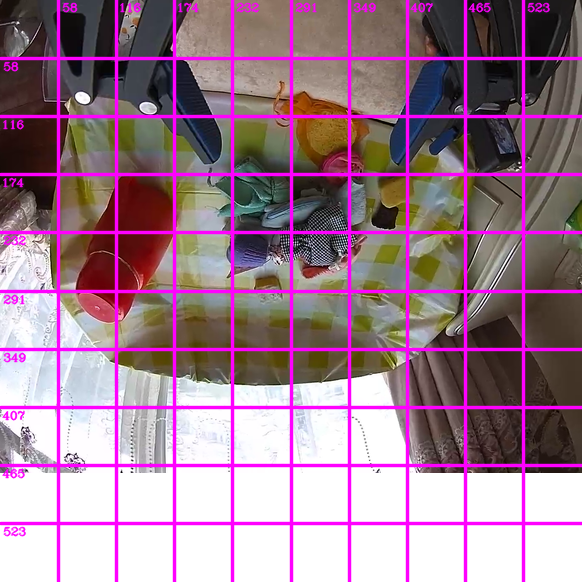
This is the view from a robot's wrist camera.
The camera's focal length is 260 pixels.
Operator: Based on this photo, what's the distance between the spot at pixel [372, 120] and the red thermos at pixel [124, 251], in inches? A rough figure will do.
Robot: approximately 17 inches
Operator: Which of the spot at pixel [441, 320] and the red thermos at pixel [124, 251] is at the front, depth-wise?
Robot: the red thermos at pixel [124, 251]
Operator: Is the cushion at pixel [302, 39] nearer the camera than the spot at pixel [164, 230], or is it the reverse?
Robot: the cushion at pixel [302, 39]
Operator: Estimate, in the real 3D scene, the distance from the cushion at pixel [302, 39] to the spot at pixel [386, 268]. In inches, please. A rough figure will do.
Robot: approximately 20 inches
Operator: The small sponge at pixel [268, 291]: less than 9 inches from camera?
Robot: no
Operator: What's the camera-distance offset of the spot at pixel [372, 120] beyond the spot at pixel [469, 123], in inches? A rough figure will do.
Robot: approximately 7 inches
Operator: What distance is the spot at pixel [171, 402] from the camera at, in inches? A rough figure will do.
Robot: approximately 23 inches
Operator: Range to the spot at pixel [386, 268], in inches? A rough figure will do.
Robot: approximately 23 inches
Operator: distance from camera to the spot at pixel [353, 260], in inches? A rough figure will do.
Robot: approximately 19 inches
